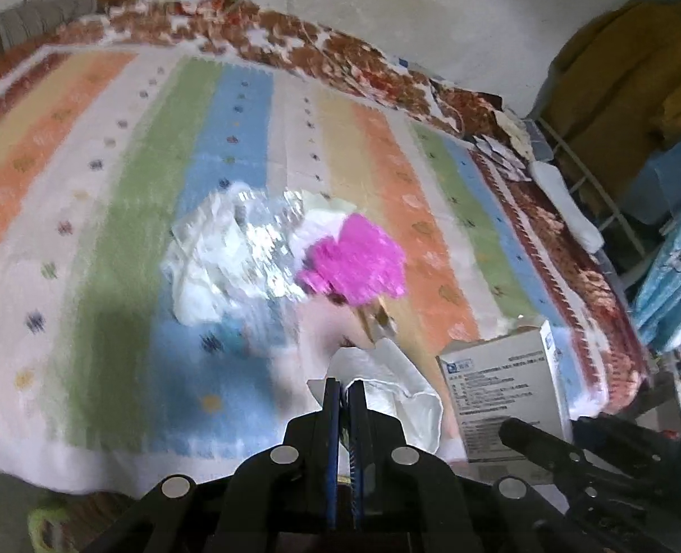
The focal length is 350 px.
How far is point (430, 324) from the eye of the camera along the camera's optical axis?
1.504ft

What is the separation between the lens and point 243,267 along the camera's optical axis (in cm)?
34.5

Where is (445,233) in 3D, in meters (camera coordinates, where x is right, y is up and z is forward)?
(0.195, 0.082, 0.621)

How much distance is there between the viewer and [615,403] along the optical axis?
0.588 meters

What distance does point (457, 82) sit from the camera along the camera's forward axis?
118.6 centimetres

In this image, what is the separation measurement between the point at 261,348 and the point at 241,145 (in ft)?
1.157

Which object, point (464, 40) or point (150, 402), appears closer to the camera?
point (150, 402)

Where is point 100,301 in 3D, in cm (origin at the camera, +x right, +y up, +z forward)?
(-23.9, -1.9, 28.2)

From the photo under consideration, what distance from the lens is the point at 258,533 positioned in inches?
1.97

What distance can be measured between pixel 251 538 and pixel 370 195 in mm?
570

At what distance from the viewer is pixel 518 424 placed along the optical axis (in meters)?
0.166

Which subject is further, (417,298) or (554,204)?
(554,204)

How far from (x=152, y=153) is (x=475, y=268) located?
22.54 inches

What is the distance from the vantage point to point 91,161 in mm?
371

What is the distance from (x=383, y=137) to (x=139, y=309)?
0.656m

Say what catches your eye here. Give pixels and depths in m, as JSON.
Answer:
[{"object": "pink plastic bag", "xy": [355, 261], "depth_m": 0.364}, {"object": "crumpled white tissue", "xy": [400, 390], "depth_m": 0.142}]

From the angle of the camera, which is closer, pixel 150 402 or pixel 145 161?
pixel 150 402

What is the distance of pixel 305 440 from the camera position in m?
0.085
